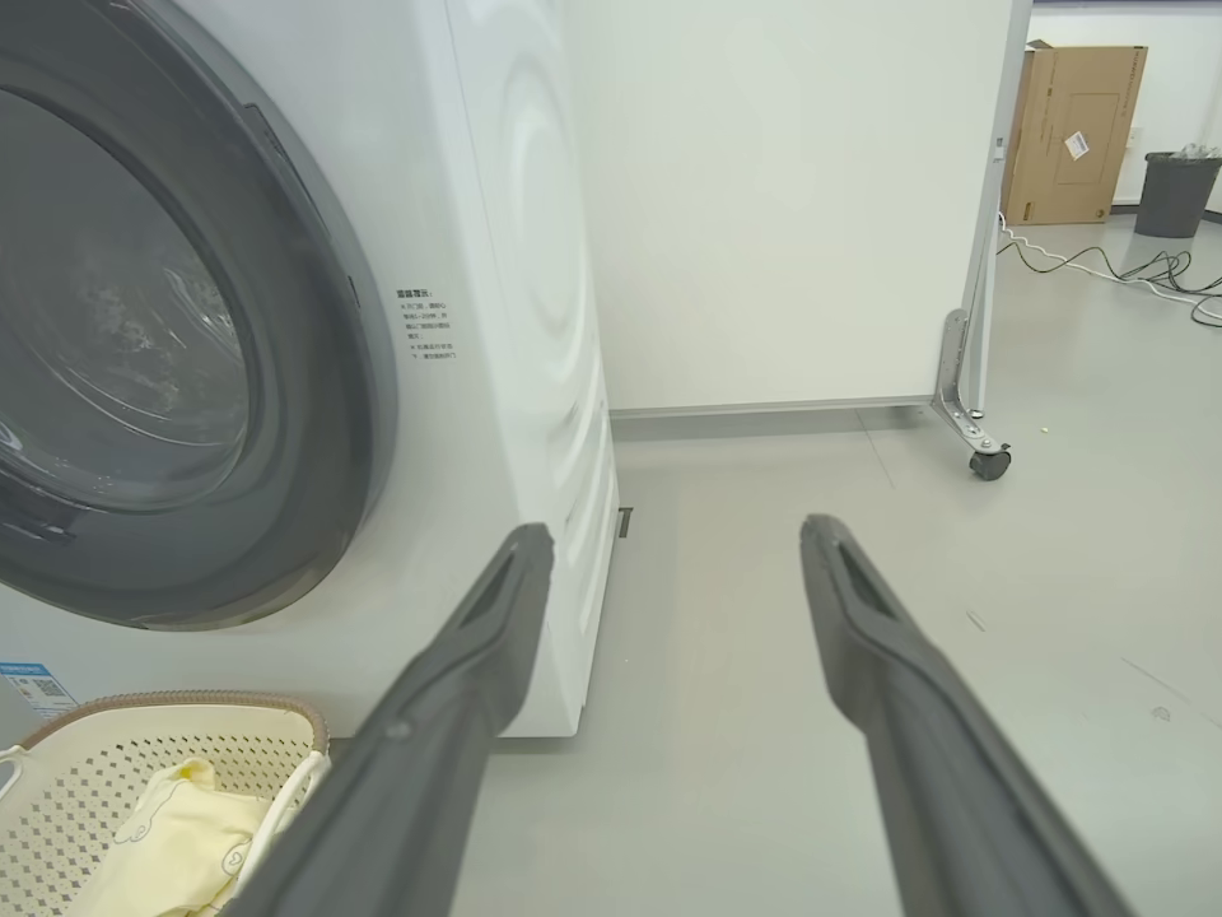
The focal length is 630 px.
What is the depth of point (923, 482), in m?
1.048
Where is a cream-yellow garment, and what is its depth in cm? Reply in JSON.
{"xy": [163, 876], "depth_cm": 45.1}
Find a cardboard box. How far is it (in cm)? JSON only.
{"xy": [1080, 80], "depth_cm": 256.7}
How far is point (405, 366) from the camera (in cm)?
42.5
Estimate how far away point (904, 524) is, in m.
0.950
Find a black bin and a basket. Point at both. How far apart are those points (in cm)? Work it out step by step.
Black bin: at (1181, 180), depth ≈ 240.4 cm
Basket: at (22, 857), depth ≈ 49.3 cm
Offset across the image ≈ 287.9 cm
Depth offset = 240.4 − 49.3 = 191.1 cm
Straight-line distance = √(offset across the image² + depth offset²) = √(287.9² + 191.1²) = 345.6 cm
